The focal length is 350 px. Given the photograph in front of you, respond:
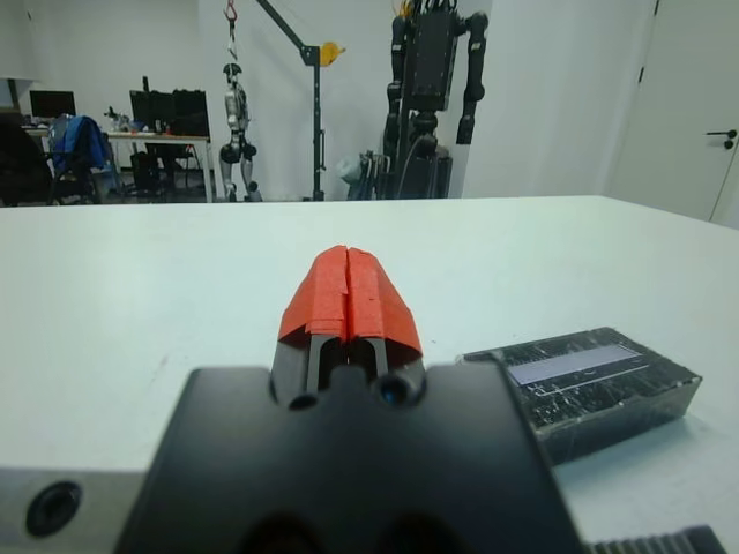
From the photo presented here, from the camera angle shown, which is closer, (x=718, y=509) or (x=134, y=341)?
(x=718, y=509)

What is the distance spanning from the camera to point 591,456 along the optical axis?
0.511 ft

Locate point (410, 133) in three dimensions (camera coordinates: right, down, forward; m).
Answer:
(0.417, -1.042, 2.292)

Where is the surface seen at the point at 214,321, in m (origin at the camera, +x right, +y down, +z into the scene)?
(-0.097, 0.022, 0.252)

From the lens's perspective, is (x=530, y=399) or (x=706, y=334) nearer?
(x=530, y=399)

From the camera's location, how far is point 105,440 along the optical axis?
0.491 feet

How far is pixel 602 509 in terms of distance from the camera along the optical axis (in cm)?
13.1

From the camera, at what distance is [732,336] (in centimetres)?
26.9

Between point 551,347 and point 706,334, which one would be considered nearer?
point 551,347

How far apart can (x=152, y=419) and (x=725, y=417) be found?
0.975ft

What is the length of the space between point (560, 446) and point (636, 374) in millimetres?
70

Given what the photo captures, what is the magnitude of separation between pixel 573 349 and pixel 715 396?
9.4 cm

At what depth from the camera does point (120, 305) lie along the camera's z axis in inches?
10.66

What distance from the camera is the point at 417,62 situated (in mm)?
1938

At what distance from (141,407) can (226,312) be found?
0.107 m

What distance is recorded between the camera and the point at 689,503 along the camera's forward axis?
0.436 feet

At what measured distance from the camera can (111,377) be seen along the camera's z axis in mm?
188

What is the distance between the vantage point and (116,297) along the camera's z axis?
282 mm

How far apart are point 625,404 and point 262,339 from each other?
0.199 metres

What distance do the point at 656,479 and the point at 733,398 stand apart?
0.110 m

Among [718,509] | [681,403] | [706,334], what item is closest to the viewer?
[718,509]

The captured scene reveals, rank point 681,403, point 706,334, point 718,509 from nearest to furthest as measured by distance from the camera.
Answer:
point 718,509
point 681,403
point 706,334

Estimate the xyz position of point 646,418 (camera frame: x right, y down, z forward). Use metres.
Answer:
(0.146, 0.062, 0.167)
